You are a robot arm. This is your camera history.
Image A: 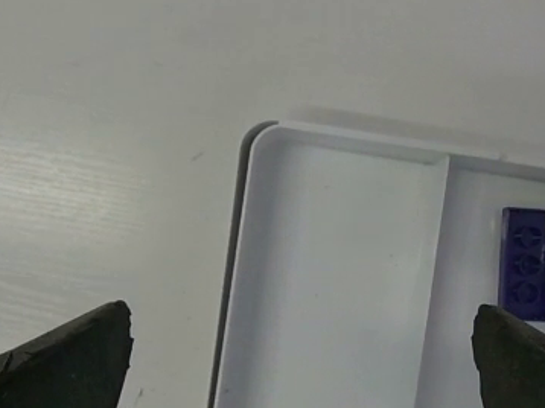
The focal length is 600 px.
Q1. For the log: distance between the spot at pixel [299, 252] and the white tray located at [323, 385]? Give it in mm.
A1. 78 millimetres

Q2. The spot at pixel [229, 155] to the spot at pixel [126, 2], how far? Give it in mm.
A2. 106 millimetres

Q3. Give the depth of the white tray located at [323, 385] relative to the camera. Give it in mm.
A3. 335 millimetres

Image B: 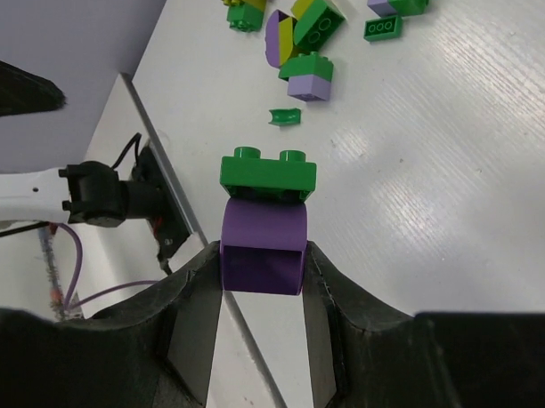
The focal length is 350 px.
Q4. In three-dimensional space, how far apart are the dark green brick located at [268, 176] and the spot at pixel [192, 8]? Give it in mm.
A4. 528 millimetres

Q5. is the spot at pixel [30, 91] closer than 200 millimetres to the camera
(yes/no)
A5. yes

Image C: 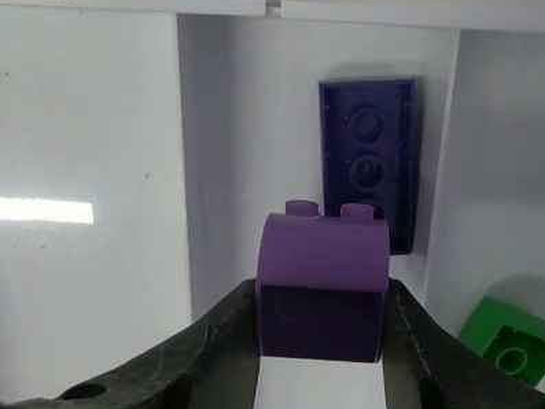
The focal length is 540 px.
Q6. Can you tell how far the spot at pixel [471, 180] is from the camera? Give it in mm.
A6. 189 millimetres

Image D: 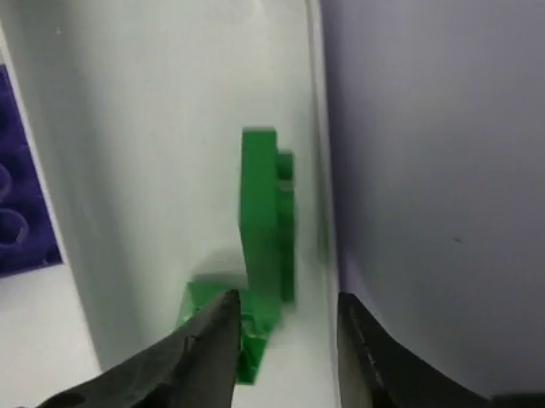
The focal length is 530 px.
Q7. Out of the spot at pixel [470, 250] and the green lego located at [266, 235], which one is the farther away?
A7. the green lego located at [266, 235]

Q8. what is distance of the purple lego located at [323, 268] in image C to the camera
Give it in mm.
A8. 134 millimetres

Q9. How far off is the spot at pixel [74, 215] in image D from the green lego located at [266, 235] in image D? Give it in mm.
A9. 64 millimetres

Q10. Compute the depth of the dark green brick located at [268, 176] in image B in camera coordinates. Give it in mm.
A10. 114 millimetres

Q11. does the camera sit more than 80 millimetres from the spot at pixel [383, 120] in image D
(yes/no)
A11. yes

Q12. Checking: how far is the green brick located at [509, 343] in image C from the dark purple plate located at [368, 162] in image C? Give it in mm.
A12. 95 millimetres

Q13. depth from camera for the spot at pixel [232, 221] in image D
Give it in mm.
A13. 196 millimetres

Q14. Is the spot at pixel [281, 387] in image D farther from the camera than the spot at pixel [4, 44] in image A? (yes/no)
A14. no

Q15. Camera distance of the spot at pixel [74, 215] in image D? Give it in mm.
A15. 175 millimetres

